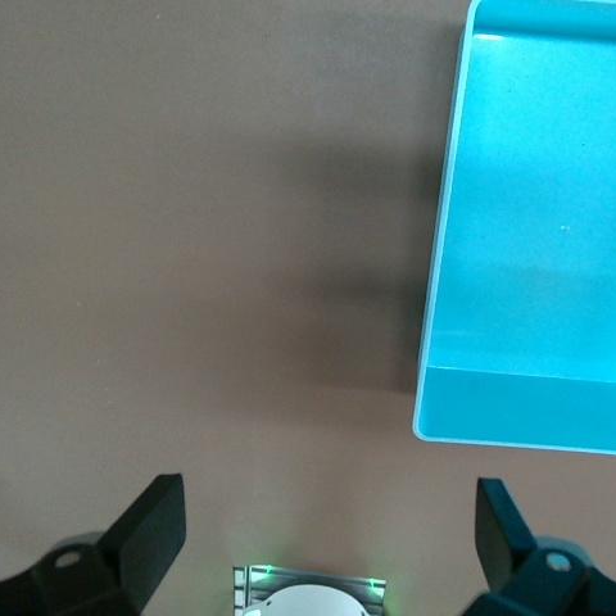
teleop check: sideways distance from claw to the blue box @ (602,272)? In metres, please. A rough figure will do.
0.23 metres right
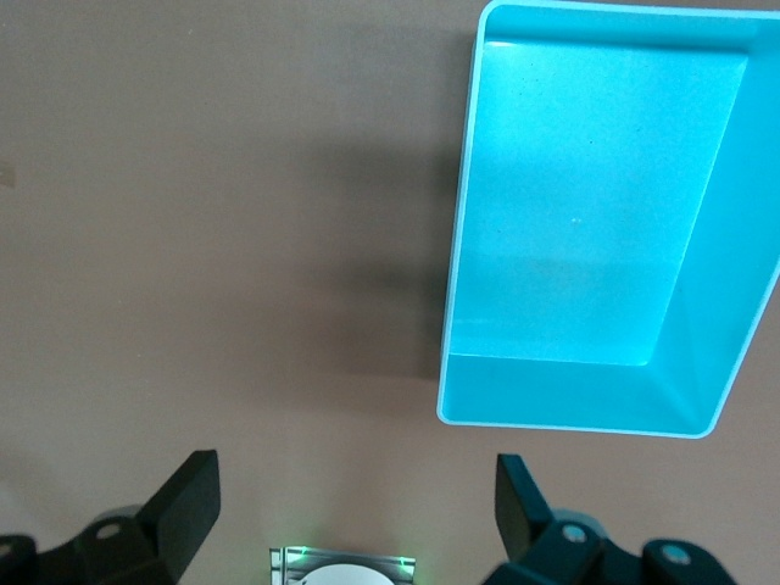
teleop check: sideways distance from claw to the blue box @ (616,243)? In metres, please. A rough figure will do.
0.23 metres right
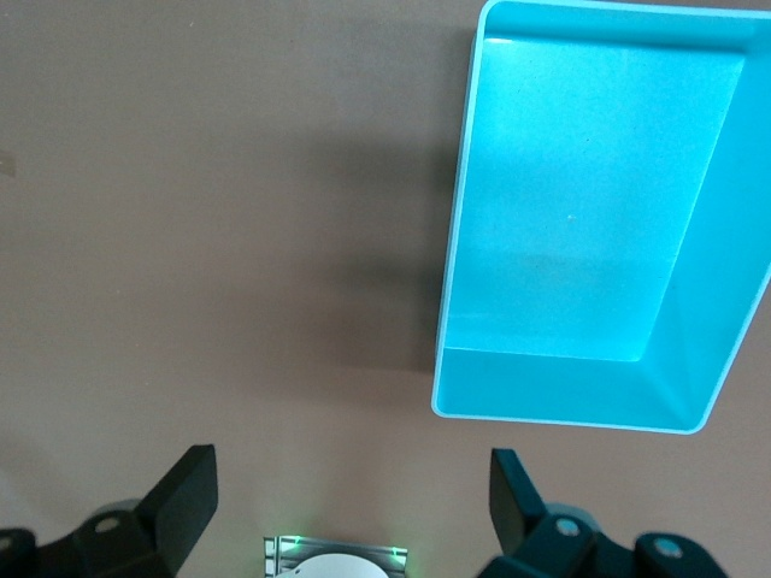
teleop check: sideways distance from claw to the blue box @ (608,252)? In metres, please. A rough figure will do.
0.23 metres right
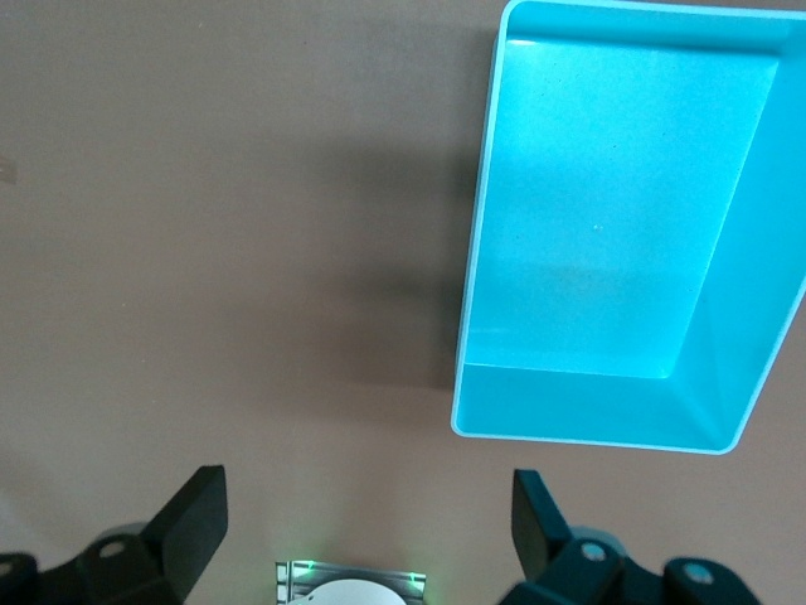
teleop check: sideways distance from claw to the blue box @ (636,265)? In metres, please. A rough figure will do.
0.23 metres right
